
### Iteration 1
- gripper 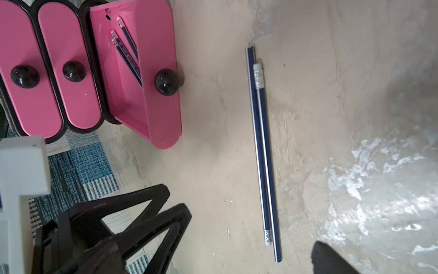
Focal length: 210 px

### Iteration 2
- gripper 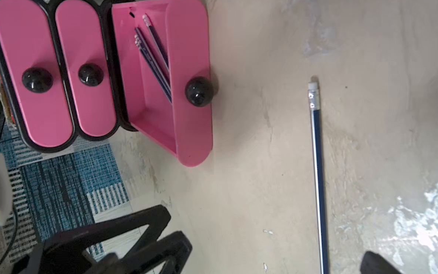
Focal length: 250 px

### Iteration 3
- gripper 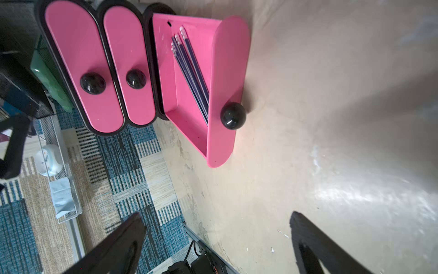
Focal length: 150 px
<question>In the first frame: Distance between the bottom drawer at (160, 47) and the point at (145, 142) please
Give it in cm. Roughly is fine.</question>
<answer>Close to 24 cm.</answer>
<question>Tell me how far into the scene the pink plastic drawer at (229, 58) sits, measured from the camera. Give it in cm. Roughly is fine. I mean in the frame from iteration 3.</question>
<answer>Maybe 16 cm.</answer>
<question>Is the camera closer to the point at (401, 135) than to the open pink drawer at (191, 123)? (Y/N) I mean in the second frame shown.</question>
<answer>Y</answer>
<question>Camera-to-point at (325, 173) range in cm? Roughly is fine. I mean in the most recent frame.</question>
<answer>Roughly 14 cm.</answer>
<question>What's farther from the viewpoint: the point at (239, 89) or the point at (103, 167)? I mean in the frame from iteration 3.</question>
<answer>The point at (103, 167) is farther.</answer>
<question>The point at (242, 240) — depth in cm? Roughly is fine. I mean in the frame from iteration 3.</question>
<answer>31 cm, roughly.</answer>
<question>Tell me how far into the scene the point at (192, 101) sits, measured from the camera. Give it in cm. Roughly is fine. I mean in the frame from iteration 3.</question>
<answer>I'd estimate 29 cm.</answer>
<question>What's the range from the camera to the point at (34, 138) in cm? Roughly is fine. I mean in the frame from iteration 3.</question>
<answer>The point at (34, 138) sits about 60 cm away.</answer>
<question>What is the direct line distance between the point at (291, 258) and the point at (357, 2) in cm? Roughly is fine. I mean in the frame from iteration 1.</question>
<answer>I'd say 21 cm.</answer>
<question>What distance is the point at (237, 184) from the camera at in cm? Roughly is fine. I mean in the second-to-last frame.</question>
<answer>30 cm or so.</answer>
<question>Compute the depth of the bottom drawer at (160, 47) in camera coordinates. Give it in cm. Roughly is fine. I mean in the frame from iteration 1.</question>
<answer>26 cm or so.</answer>
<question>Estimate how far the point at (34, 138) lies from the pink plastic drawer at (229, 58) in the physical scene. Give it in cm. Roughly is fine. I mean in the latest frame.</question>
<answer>Roughly 86 cm in a straight line.</answer>
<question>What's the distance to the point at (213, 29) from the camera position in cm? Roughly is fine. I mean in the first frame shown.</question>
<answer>Depth: 21 cm.</answer>
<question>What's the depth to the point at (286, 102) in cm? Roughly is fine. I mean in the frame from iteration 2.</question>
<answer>The camera is 21 cm from the point at (286, 102).</answer>
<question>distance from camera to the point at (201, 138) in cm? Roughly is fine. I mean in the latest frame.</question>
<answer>The camera is 27 cm from the point at (201, 138).</answer>
